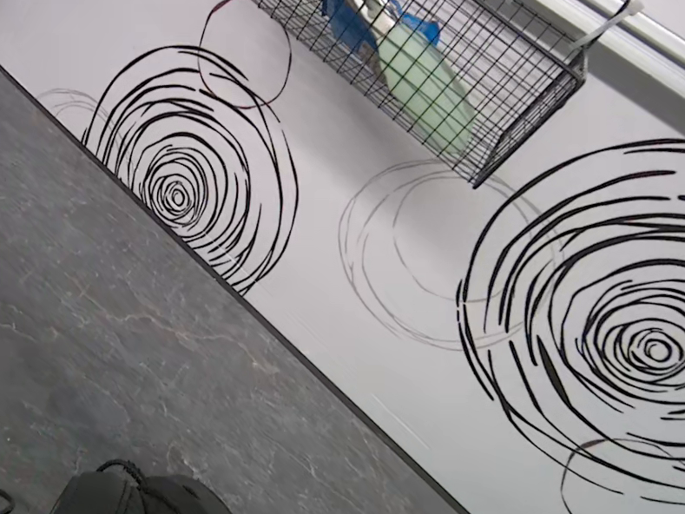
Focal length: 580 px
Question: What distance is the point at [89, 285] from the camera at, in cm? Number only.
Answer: 56.1

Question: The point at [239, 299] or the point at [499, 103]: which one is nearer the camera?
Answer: point at [499, 103]

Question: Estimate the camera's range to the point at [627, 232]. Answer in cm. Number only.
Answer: 62.7

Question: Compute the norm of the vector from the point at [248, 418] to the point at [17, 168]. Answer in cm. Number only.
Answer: 37.2

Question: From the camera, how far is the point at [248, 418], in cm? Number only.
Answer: 58.8

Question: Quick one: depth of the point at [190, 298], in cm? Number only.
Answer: 65.0

